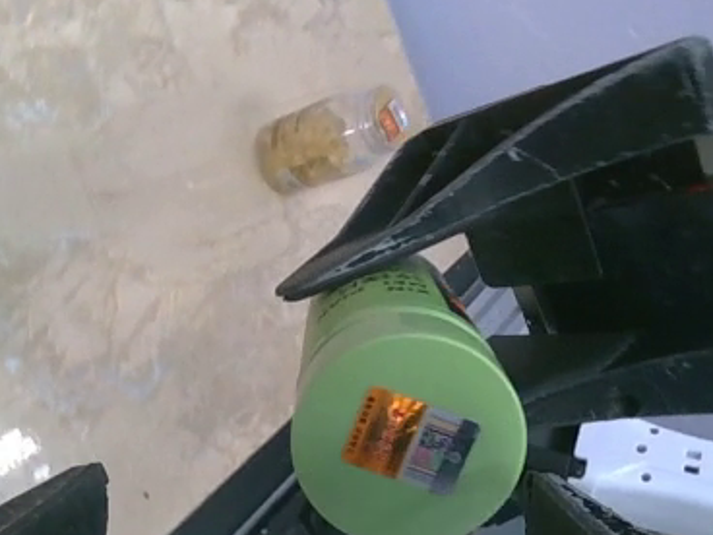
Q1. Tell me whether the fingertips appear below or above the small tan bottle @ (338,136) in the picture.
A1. The fingertips appear below the small tan bottle @ (338,136) in the picture.

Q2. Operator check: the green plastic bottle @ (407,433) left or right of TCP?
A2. The answer is right.

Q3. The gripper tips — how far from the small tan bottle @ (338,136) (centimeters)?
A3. That's about 35.0 centimeters.

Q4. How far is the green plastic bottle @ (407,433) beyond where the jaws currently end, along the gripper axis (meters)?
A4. The green plastic bottle @ (407,433): 0.012 meters.

